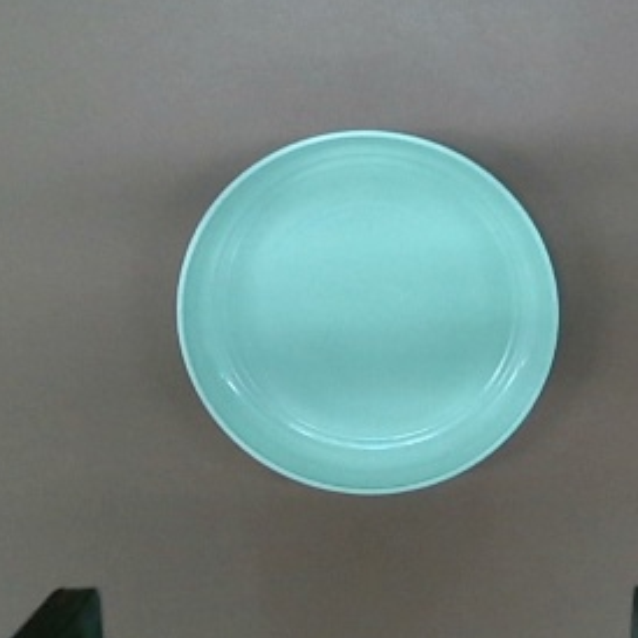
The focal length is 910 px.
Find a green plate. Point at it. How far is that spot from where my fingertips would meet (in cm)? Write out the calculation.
Where the fingertips would meet: at (369, 607), depth ≈ 16.4 cm
Green plate: at (369, 296), depth ≈ 49.1 cm
Forward = object depth - fingertip depth = 49.1 - 16.4 = 32.7 cm
Right of the fingertips ≈ -2.1 cm
Down from the fingertips ≈ -4.6 cm
Distance = √(forward² + right² + down²) = √(32.7² + (-2.1)² + (-4.6)²) = 33.1 cm
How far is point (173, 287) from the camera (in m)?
0.492
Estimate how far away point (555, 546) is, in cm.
53.3
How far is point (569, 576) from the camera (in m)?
0.538
